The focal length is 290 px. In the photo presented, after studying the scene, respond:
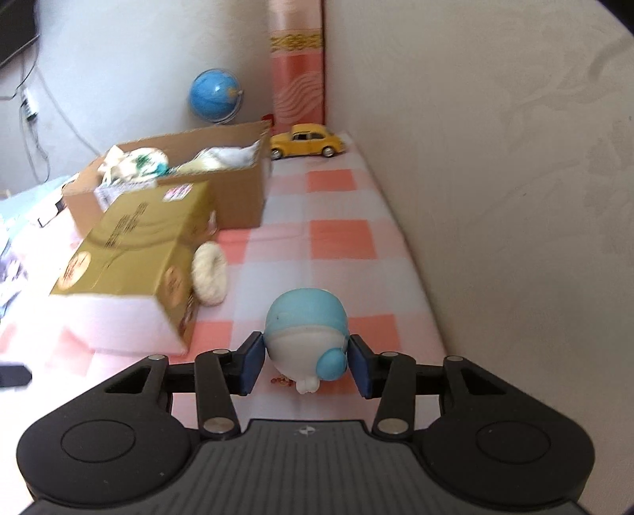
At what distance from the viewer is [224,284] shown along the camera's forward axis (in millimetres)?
209

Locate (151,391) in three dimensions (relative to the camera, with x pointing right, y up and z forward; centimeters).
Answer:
(-4.1, -3.2, 6.5)

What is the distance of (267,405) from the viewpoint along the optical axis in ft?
0.50

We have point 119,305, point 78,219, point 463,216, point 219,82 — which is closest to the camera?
point 119,305

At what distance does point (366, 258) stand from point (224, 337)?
0.420 ft

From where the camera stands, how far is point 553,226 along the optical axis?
0.294 ft

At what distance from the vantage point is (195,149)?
0.34m

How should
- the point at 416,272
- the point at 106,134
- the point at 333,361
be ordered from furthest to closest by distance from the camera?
the point at 106,134 > the point at 416,272 > the point at 333,361

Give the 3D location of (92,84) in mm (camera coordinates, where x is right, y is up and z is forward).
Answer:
(-1001, 869, 876)

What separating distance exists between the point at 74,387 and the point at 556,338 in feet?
0.94

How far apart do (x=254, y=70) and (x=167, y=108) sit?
420 mm

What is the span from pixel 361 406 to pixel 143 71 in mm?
1422

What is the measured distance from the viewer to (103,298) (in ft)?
0.45

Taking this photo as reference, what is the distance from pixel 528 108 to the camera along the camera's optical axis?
9.0 centimetres

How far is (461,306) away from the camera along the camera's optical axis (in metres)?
0.17

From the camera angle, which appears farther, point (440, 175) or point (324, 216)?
point (324, 216)

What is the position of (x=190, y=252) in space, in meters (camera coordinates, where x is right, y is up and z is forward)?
(-0.080, 0.013, 0.190)

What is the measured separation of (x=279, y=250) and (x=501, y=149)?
7.33 inches

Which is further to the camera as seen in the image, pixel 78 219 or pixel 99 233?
pixel 78 219

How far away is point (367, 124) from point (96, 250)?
1.162 ft

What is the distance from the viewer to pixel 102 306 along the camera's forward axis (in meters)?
0.14

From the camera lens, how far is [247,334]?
0.624 ft

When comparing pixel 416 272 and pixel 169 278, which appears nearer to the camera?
pixel 169 278
